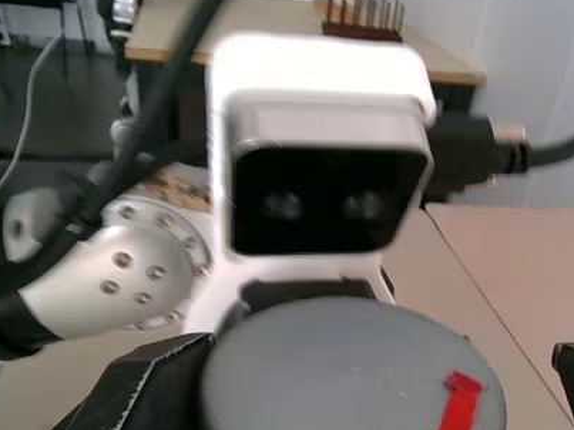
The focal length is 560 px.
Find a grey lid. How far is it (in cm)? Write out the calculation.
Location: (326, 395)
Edge pixels: (207, 422), (504, 422)
Apparent size = 504 − 207 = 297 px
Physical size ≈ 4.3 cm
Distance = focal length × physical size / apparent size = 560 × 4.3 / 297 = 8.1 cm
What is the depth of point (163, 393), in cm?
7.4
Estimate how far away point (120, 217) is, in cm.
19.4
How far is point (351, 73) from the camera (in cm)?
11.3
